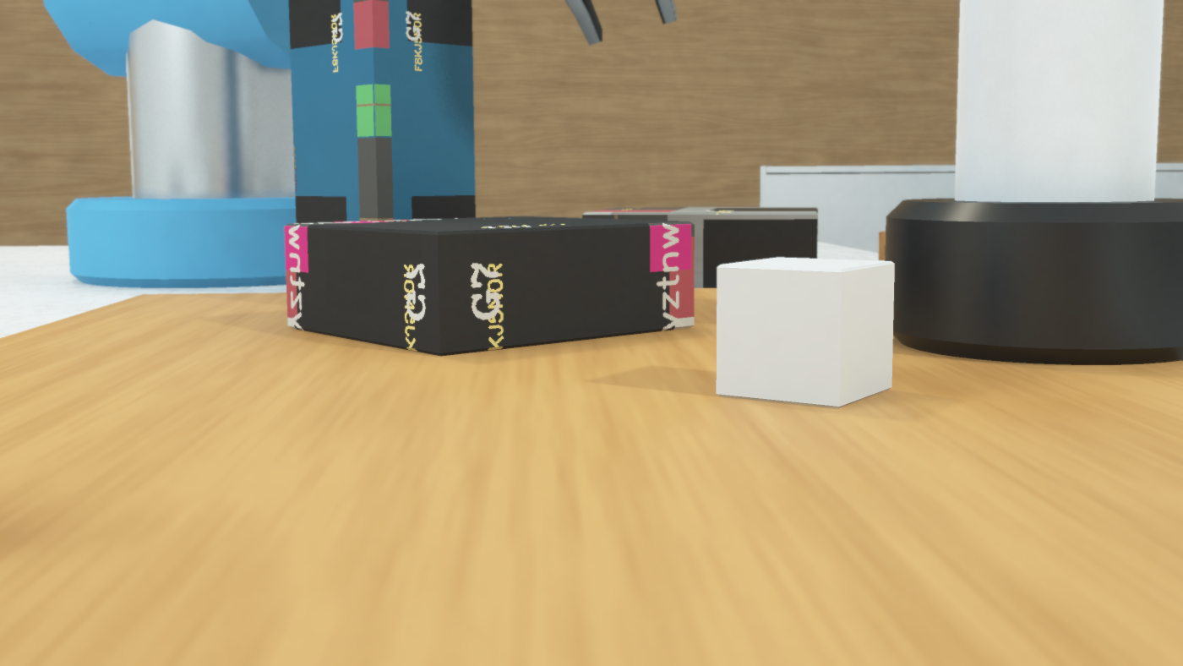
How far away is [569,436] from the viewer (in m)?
0.208

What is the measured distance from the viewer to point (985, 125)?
0.298 meters

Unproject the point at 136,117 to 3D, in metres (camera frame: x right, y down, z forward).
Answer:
(-0.190, -0.090, 0.540)

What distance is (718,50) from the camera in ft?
9.493

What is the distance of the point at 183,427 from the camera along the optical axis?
21.7 cm

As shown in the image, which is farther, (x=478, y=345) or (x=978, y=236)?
(x=478, y=345)

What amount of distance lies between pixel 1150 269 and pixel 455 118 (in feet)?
0.697

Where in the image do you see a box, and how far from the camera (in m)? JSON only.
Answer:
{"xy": [488, 281], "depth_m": 0.306}

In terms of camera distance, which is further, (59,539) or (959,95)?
(959,95)

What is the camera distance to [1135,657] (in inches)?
4.40

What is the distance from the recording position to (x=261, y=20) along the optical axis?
1.664ft

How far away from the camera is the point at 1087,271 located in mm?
274

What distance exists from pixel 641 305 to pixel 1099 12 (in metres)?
0.129

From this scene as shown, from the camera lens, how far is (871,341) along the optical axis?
240 mm

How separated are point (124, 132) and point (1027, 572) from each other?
2614 mm

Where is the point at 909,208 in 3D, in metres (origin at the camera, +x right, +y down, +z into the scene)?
(0.075, -0.029, 0.305)

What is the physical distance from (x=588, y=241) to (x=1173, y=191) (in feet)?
3.381

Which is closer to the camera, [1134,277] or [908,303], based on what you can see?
[1134,277]
